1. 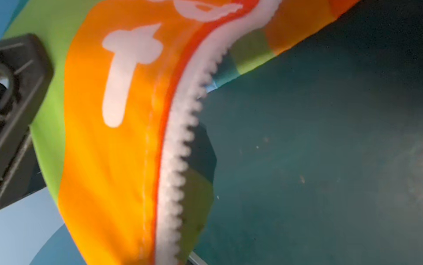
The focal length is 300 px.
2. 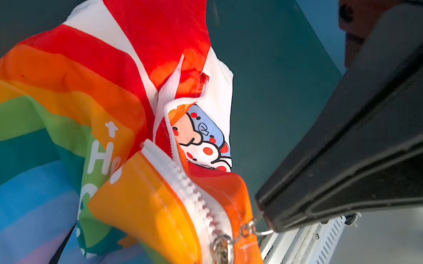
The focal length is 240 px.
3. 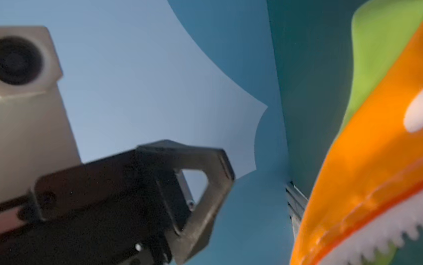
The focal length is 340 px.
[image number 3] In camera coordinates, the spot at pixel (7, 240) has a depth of 16.0 cm.
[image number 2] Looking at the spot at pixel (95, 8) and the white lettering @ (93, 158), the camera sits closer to the white lettering @ (93, 158).
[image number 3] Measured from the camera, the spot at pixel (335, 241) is 7.5 cm away.
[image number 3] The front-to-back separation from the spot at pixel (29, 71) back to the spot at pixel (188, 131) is 53.4 cm.
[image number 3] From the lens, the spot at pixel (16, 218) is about 16.2 cm away.
